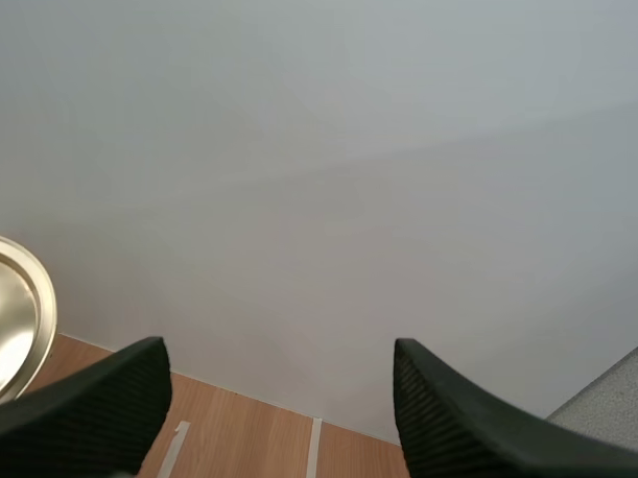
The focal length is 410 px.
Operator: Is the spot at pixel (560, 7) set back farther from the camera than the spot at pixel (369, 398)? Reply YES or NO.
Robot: NO
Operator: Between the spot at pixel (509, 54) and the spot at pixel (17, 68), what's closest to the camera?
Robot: the spot at pixel (509, 54)
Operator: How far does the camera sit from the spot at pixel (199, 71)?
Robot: 312 mm
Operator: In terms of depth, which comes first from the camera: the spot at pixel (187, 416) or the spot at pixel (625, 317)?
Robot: the spot at pixel (625, 317)
